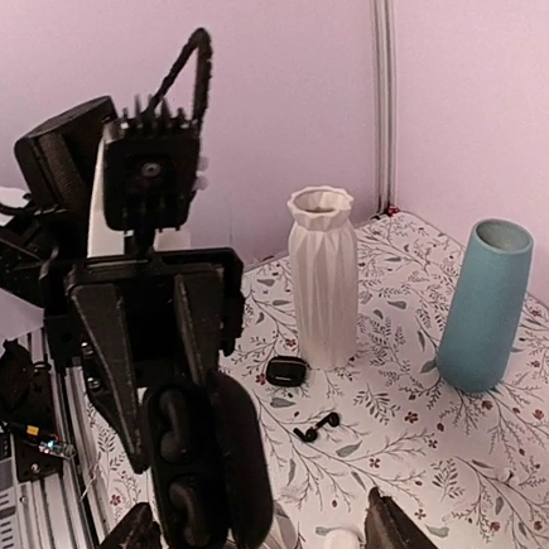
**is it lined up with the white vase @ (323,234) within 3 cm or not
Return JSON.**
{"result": false}

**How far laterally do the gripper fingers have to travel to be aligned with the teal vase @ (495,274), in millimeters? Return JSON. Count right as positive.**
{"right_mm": 246}

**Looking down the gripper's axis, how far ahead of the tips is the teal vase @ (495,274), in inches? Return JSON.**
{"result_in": 12.2}

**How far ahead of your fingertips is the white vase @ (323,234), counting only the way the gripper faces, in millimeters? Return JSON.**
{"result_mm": 370}

